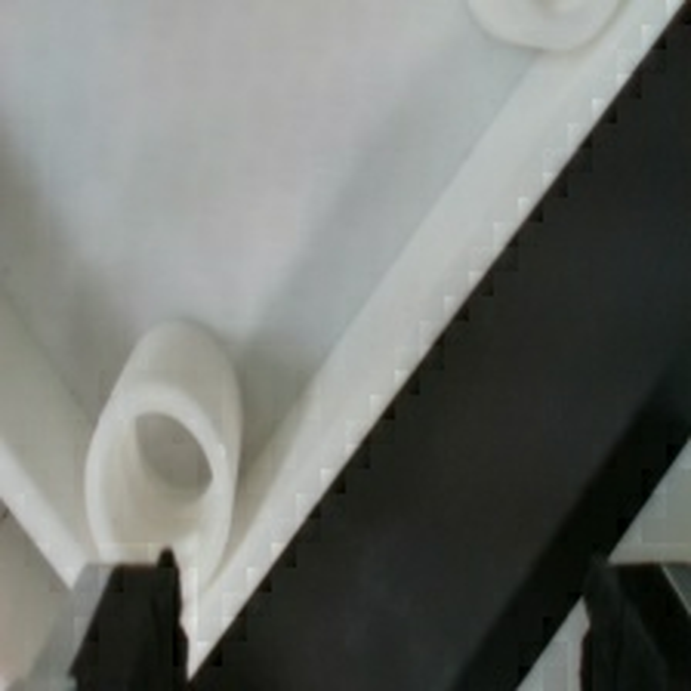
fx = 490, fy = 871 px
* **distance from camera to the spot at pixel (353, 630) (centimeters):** 15.8
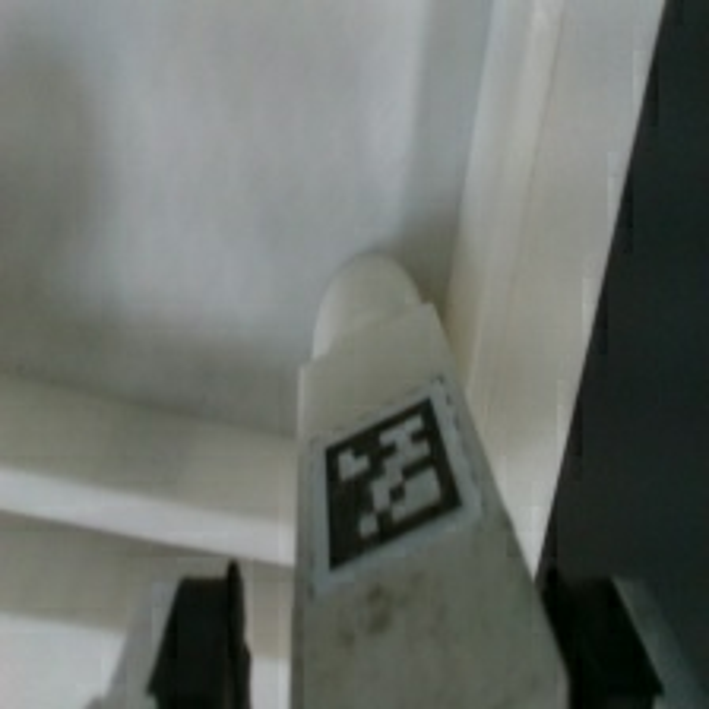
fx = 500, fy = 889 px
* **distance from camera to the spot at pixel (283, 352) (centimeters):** 14.2
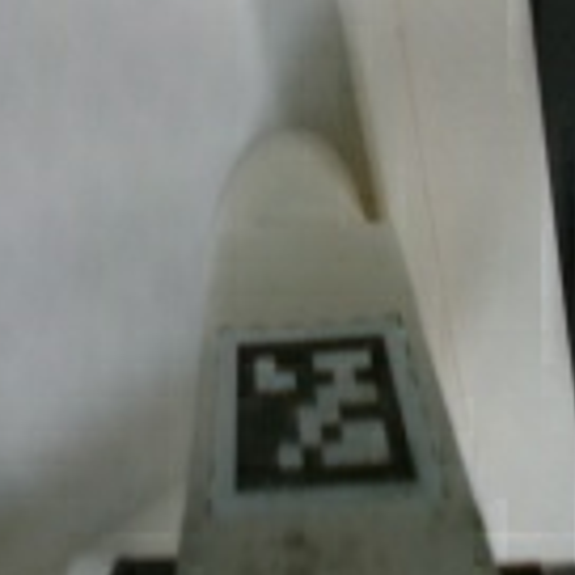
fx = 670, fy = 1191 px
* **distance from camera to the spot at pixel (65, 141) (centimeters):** 13.4
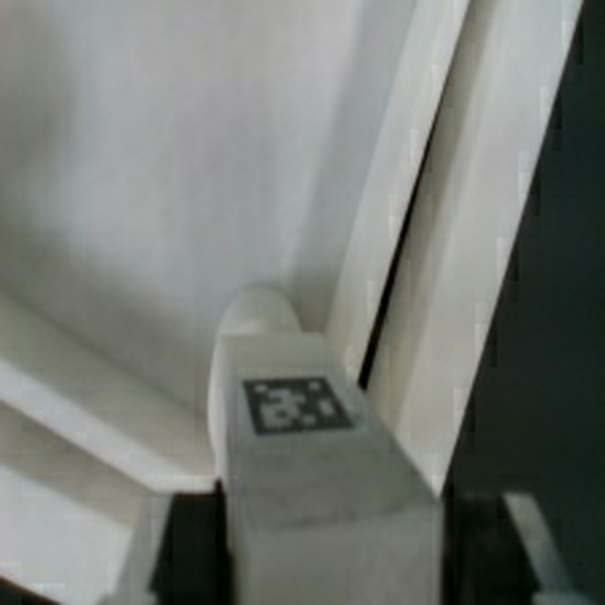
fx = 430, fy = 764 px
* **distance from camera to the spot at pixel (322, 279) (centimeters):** 15.3
